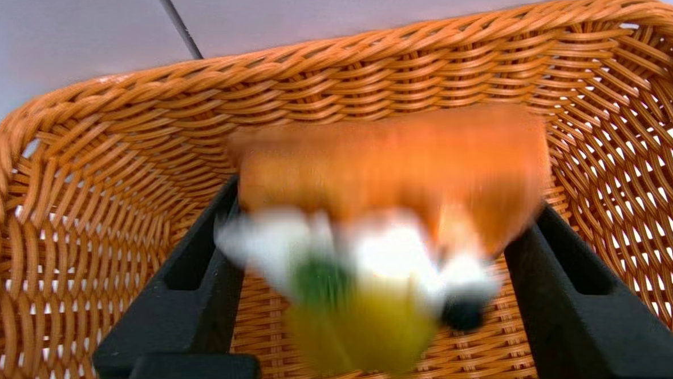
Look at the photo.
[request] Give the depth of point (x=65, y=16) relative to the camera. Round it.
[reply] Depth: 13 cm.
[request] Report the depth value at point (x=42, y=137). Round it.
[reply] Approximately 15 cm.
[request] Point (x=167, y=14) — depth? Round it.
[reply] About 13 cm.
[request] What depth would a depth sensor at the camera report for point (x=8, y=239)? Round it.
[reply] 14 cm or so.
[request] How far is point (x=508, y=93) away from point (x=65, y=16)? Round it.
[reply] Somewhere around 19 cm.
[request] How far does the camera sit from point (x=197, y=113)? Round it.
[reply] Somewhere near 16 cm.
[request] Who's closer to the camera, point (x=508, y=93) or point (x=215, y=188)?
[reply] Point (x=508, y=93), it seems.
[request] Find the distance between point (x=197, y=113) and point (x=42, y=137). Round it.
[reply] I get 6 cm.
